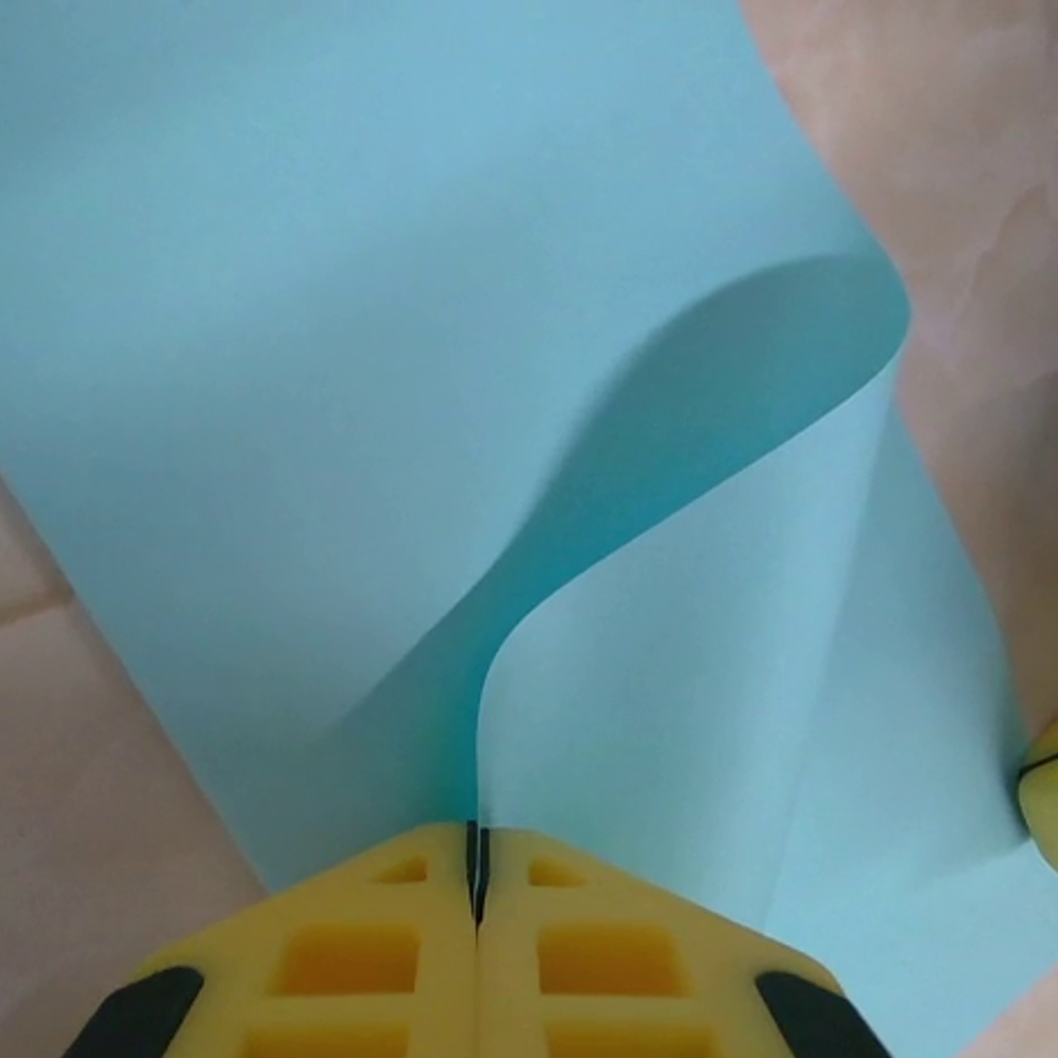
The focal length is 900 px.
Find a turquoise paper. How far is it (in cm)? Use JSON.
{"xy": [420, 356], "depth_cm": 9.6}
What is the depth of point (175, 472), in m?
0.089
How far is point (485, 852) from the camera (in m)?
0.083
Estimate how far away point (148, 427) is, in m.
0.088
